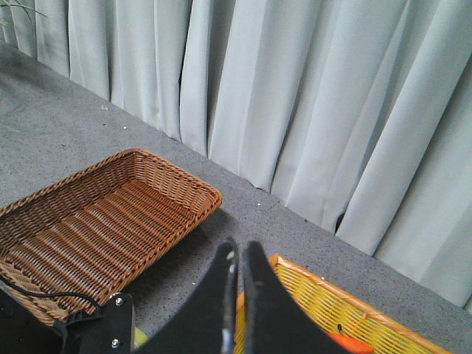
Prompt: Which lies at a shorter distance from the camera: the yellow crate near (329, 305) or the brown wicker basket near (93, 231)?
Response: The yellow crate

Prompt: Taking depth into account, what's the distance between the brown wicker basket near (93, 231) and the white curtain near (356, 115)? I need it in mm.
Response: Roughly 472 mm

